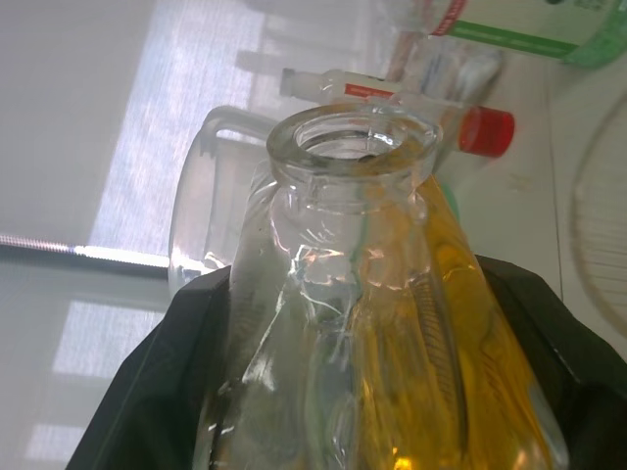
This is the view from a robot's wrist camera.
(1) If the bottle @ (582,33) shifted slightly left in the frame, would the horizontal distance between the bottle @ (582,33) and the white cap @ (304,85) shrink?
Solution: yes
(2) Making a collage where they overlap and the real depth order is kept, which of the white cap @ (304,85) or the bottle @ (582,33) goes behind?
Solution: the white cap
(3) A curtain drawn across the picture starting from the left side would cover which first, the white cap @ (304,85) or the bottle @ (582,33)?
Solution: the white cap
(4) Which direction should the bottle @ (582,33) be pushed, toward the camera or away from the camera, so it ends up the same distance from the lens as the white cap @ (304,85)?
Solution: away from the camera
